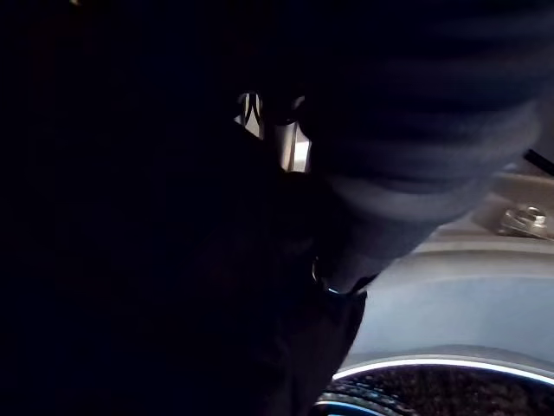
- What distance is pixel (440,125) from the camera at?
[A] 11cm
[B] 18cm
[C] 6cm
[D] 4cm
- C
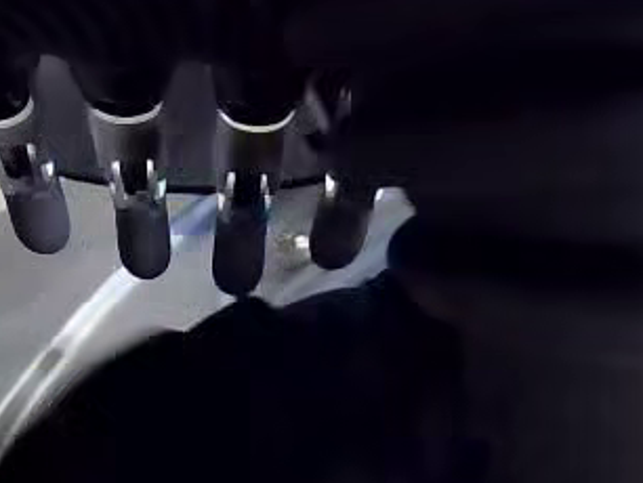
- What distance is pixel (137,164) from the camera at?
[A] 15cm
[B] 10cm
[C] 30cm
[D] 21cm
- A
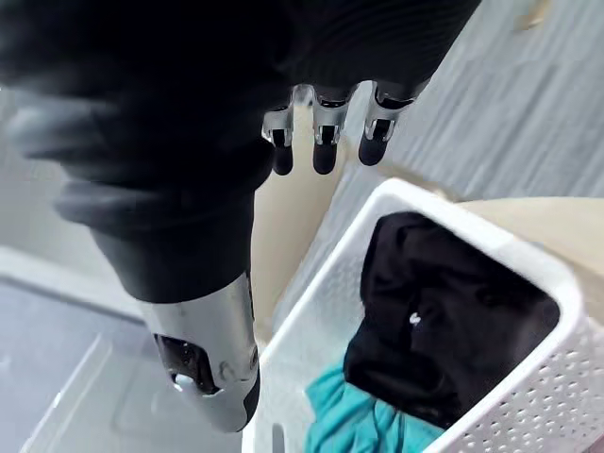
- What distance is pixel (349,83) from the camera at?
[A] 11cm
[B] 7cm
[C] 17cm
- B
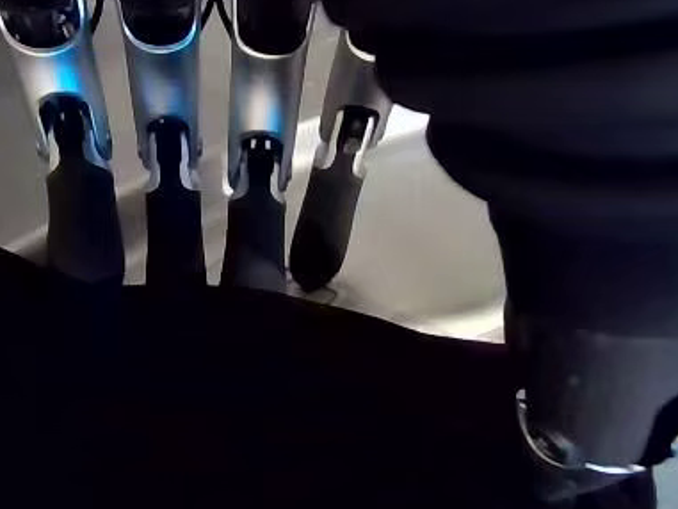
- What distance is pixel (632,114) from the camera at?
[A] 7cm
[B] 3cm
- A
